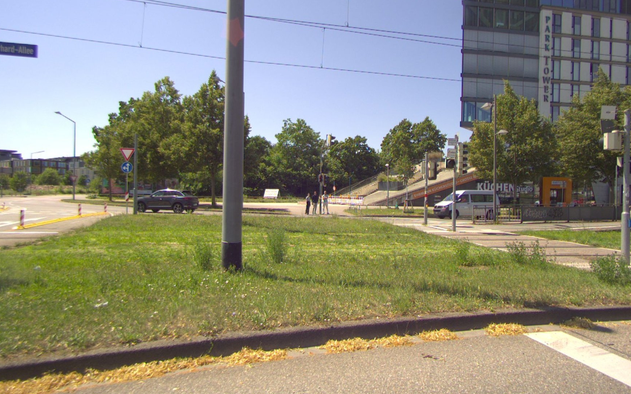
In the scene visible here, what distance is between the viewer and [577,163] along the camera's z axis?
3464 centimetres

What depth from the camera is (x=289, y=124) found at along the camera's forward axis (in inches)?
2889

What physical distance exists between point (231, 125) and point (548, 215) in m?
24.8

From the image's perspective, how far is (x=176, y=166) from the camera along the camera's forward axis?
37663 mm

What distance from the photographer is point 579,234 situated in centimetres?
1410

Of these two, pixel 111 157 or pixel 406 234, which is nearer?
pixel 406 234

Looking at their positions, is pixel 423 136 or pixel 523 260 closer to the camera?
pixel 523 260

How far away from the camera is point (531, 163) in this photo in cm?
3176

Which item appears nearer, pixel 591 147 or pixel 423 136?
pixel 591 147

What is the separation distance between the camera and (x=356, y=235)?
11.9m

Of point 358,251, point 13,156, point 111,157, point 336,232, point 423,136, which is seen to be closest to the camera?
point 13,156

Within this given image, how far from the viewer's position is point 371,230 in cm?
1381

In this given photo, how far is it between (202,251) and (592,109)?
40609 mm

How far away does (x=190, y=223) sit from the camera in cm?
1336

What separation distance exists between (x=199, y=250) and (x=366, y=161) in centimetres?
6923

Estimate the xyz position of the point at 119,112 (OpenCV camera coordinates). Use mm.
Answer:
(-31920, -13229, 57821)

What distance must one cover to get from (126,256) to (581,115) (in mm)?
38942

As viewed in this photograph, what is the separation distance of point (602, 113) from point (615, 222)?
20.2m

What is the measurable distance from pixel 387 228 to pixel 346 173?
54.8 m

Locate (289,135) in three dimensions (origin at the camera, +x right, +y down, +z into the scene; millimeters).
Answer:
(-5254, -11906, 71819)

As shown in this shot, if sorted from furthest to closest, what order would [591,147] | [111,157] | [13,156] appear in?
1. [111,157]
2. [591,147]
3. [13,156]

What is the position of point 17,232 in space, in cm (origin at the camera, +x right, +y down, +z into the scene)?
(-862, 98, 1024)

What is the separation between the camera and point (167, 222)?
43.6 ft
